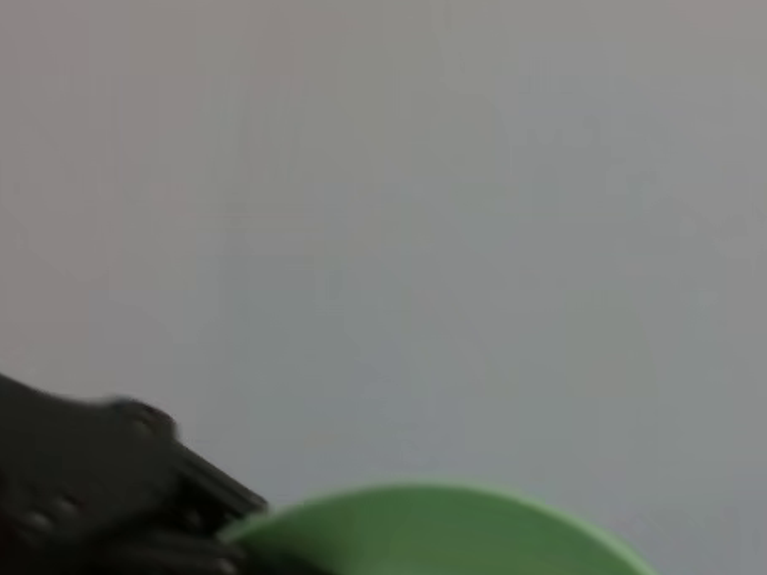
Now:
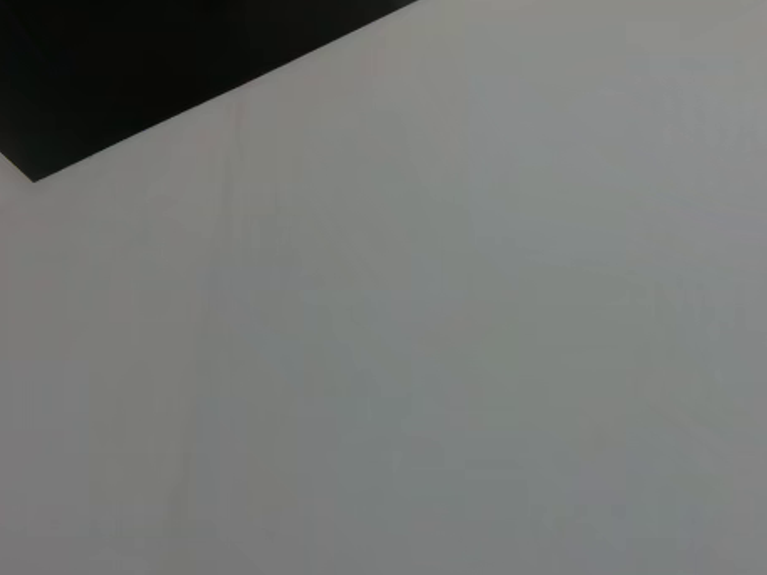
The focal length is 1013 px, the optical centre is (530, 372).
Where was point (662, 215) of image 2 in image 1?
out of view
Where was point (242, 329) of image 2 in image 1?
out of view
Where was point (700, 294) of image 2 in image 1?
out of view
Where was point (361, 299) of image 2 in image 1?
out of view
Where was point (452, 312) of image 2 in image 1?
out of view
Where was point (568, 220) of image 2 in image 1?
out of view
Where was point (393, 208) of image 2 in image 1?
out of view
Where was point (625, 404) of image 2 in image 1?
out of view
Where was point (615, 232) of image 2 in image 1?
out of view
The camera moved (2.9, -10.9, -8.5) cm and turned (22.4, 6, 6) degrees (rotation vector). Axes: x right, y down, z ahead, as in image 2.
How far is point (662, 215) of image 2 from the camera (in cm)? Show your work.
Same point in image 1: out of view, so can't triangulate
Depth ≈ 78.3 cm
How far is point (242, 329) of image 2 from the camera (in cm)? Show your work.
Same point in image 1: out of view, so can't triangulate
Depth ≈ 92.6 cm
